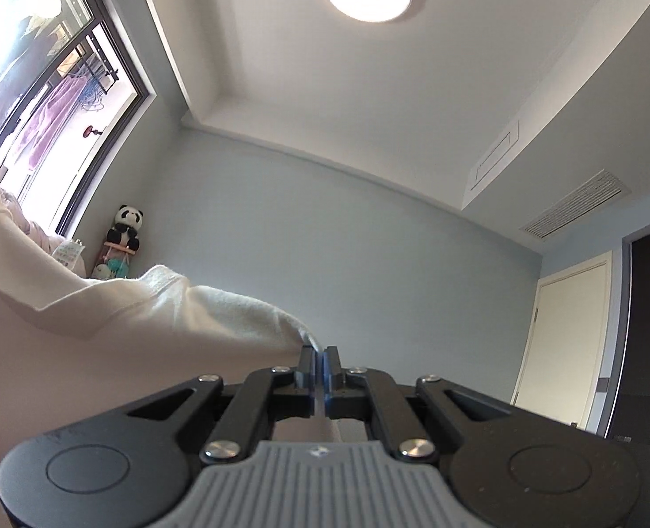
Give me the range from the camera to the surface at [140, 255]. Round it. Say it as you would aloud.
Seven feet
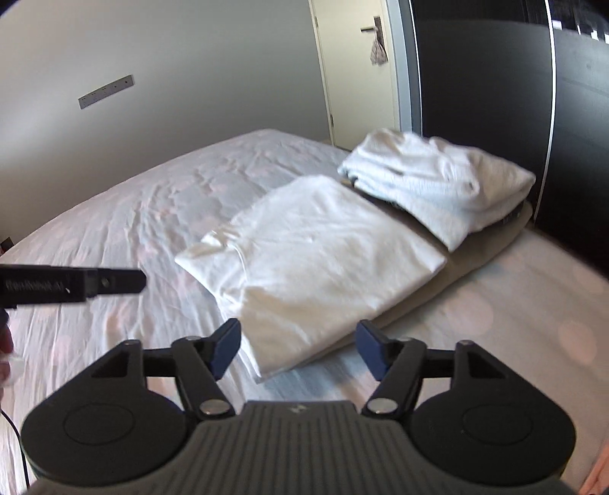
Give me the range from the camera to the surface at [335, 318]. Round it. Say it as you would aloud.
One foot
